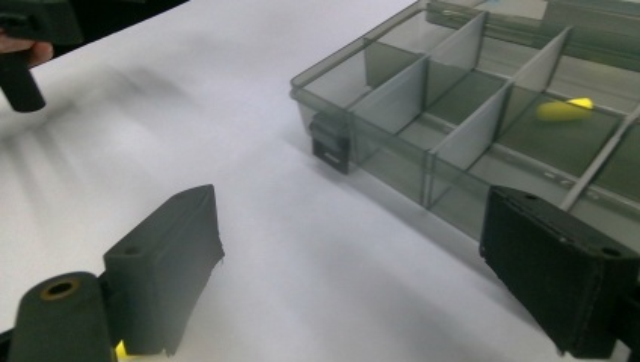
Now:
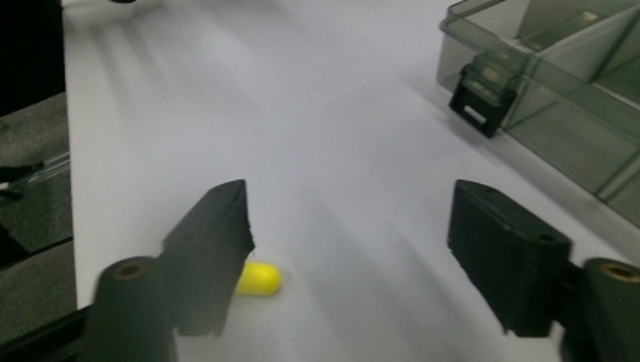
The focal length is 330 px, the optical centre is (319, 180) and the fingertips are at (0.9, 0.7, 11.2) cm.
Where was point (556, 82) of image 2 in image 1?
[367, 129]
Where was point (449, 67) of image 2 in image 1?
[307, 123]
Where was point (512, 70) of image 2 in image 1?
[338, 123]
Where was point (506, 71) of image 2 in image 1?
[336, 125]
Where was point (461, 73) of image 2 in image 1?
[310, 129]
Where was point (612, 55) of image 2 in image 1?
[427, 92]
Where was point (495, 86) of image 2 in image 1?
[332, 136]
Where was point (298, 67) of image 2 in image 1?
[196, 142]
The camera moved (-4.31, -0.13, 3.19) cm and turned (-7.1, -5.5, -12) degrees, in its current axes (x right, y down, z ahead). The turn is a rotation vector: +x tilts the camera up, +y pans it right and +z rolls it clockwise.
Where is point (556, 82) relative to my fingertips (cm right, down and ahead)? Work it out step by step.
Match in image 1: (367, 129)
Lens distortion: small
Corrected for the turn = (367, 129) rotated by (7.1, 5.5, 12) degrees = (416, 100)
Disparity in x = 416 − 556 = -140 px
Pixels from centre = 416 − 319 = 97 px
Depth = (focal length × move right − pixels from centre × move ahead) / disparity = (330 × (-4.31) − 97 × 3.19) / (-140) = (-1422.3 − 309.43) / (-140) = -1731.73 / (-140) = 12.4 cm
Right of the camera = (x − centre x) × depth / focal length = (556 − 319) × 12.4 / 330 = 8.9 cm
Down from the camera = (y − centre y) × depth / focal length = (82 − 180) × 12.4 / 330 = -3.7 cm
Offset = (right, down, depth) − fingertips = (8.9, -3.7, 12.4) − (0.9, 0.7, 11.2) = (8.0, -4.4, 1.2) cm
Would closing now pinch that exact spot? no
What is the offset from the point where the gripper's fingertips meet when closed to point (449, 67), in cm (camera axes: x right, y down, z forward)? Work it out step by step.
Match in image 1: (307, 123)
Lens distortion: small
Corrected for the turn = (307, 123) rotated by (7.1, 5.5, 12) degrees = (356, 82)
Disparity in x = 356 − 449 = -93 px
Pixels from centre = 356 − 319 = 37 px
Depth = (focal length × move right − pixels from centre × move ahead) / disparity = (330 × (-4.31) − 37 × 3.19) / (-93) = (-1422.3 − 118.03) / (-93) = -1540.33 / (-93) = 16.6 cm
Right of the camera = (x − centre x) × depth / focal length = (449 − 319) × 16.6 / 330 = 6.5 cm
Down from the camera = (y − centre y) × depth / focal length = (67 − 180) × 16.6 / 330 = -5.7 cm
Offset = (right, down, depth) − fingertips = (6.5, -5.7, 16.6) − (0.9, 0.7, 11.2) = (5.6, -6.4, 5.4) cm
Would closing now pinch that exact spot? no
